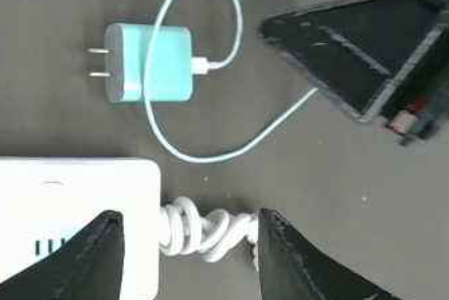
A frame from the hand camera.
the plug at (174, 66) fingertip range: 0.159 metres.
